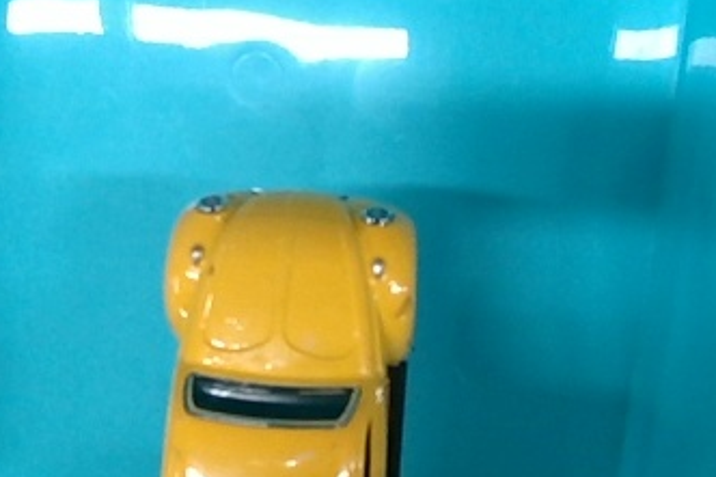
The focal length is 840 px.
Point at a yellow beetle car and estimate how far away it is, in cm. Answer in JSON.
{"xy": [287, 283], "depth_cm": 14.7}
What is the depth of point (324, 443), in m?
0.140
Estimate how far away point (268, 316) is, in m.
0.145
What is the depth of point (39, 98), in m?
0.232
